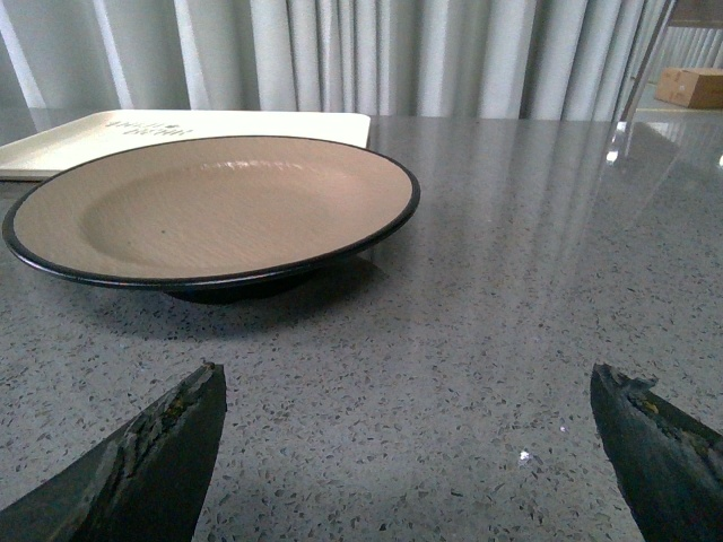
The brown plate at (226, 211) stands 4.9 cm high.
